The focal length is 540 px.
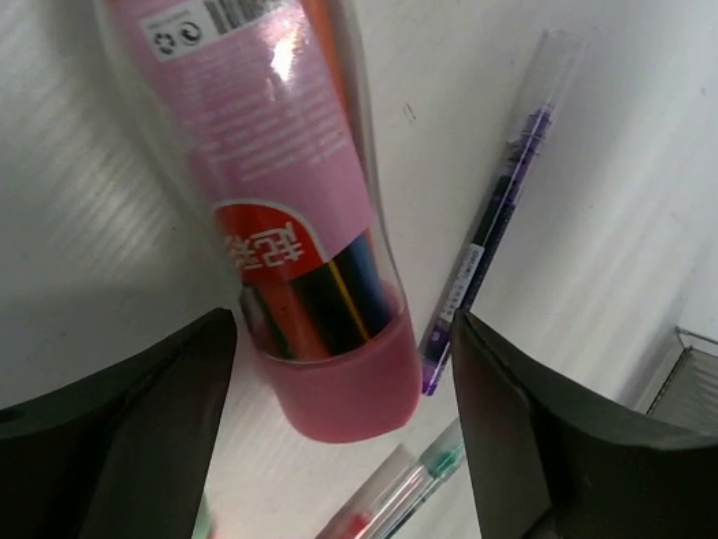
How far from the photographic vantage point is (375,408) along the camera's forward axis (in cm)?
13.8

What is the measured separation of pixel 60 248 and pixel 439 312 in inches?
5.03

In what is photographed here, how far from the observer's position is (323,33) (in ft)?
0.317

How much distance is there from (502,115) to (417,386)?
103 millimetres

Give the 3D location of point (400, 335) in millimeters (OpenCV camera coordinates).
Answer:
(10, 17, 135)

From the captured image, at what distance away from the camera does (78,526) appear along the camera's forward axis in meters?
0.071

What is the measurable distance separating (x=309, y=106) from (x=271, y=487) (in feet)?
0.431

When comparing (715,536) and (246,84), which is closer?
(715,536)

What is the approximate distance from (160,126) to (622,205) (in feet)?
0.734

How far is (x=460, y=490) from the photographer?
242 millimetres

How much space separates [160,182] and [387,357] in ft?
0.232

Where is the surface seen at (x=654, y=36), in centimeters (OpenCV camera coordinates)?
(13.0, -10.3, 23.1)

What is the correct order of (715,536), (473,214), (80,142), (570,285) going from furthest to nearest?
(570,285)
(473,214)
(80,142)
(715,536)

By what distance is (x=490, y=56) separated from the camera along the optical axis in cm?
18.0

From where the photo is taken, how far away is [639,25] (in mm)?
222

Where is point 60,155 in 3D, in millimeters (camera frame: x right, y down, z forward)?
(-66, -25, 117)

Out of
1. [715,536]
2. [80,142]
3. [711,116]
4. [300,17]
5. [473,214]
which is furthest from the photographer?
[711,116]

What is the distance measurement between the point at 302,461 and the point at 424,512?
0.079 metres

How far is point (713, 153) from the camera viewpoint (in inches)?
11.49

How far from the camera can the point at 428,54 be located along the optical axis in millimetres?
165

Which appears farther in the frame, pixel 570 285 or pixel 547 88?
pixel 570 285

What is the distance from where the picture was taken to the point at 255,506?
0.581 feet

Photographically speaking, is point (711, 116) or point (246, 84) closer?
point (246, 84)
